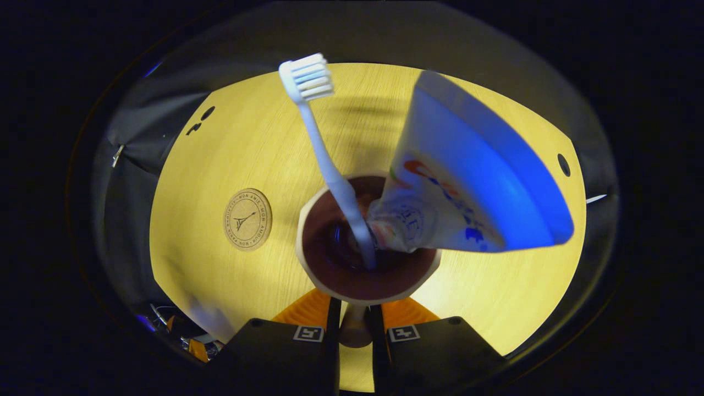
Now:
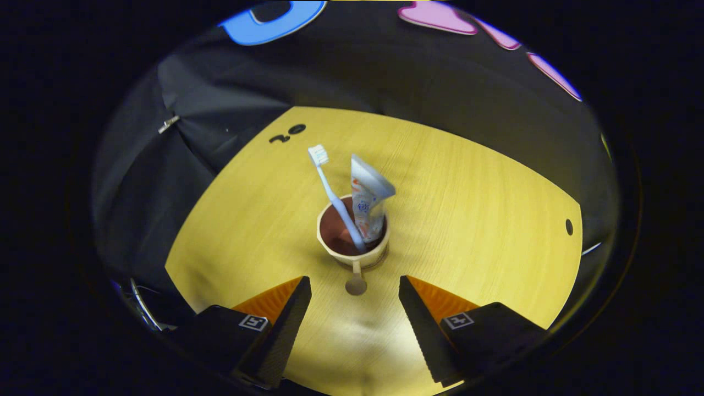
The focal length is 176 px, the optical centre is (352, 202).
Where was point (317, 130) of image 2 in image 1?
[224, 106]
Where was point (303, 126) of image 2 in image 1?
[213, 108]
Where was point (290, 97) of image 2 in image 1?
[205, 86]
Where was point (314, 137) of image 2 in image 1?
[222, 115]
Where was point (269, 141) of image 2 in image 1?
[187, 133]
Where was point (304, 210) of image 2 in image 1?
[205, 193]
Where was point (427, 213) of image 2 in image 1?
[312, 164]
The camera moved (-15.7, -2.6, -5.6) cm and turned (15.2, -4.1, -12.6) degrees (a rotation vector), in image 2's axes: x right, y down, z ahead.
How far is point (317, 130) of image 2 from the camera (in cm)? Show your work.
Match in image 1: (224, 106)
Lens distortion: too large to triangulate
Estimated depth: about 44.8 cm
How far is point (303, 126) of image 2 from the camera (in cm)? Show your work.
Match in image 1: (213, 108)
Lens distortion: too large to triangulate
Estimated depth: about 46.7 cm
